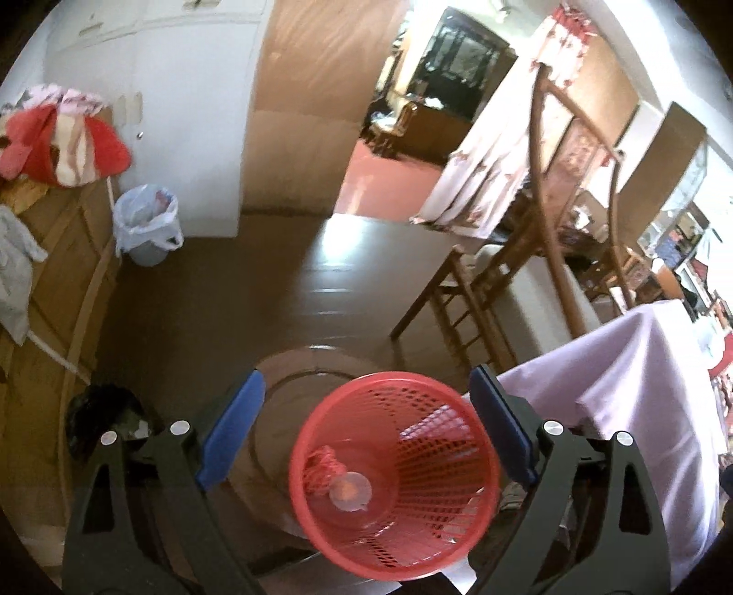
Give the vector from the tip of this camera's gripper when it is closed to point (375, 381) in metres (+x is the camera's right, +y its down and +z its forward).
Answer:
(0.008, 0.046, 0.122)

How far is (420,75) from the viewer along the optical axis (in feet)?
8.65

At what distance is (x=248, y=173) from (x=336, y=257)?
0.60m

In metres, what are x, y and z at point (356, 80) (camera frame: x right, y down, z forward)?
(-0.049, -0.933, 0.983)

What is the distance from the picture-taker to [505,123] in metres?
1.30

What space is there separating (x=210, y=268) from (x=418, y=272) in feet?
2.99

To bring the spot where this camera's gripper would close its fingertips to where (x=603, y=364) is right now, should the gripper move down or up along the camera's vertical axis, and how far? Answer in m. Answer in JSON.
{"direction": "down", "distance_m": 0.022}

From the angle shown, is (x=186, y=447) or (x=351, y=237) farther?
(x=351, y=237)

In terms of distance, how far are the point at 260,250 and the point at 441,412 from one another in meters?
0.98

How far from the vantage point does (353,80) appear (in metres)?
0.98

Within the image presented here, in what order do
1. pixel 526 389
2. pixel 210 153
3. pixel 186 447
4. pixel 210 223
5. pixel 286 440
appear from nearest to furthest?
1. pixel 186 447
2. pixel 526 389
3. pixel 286 440
4. pixel 210 153
5. pixel 210 223

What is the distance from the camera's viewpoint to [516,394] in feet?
0.81

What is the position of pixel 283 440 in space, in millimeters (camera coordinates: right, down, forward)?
(-114, 202, 337)

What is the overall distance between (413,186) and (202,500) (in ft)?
8.27

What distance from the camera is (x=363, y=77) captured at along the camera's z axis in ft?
3.20

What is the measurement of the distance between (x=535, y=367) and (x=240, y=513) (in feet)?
2.37

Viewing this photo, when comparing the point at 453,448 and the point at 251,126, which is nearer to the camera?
the point at 453,448

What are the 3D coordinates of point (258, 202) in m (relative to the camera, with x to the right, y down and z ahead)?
(-0.557, -0.467, 1.315)

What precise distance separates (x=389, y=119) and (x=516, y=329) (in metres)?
3.14

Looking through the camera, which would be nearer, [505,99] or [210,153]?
[210,153]

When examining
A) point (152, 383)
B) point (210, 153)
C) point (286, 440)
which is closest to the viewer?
point (286, 440)

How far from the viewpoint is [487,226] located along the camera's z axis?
176.5 centimetres

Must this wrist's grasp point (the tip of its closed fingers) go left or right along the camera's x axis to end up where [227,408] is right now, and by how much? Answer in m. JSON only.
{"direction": "left", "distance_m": 0.044}

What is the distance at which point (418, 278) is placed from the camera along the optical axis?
50.58 inches

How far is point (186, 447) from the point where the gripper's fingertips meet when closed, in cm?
8.8

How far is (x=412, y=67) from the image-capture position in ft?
8.38

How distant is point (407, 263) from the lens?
1328 mm
